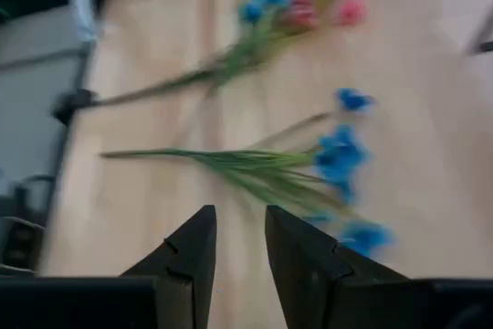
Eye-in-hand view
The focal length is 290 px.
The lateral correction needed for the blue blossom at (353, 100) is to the right.
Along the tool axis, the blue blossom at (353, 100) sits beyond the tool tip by 17 centimeters.
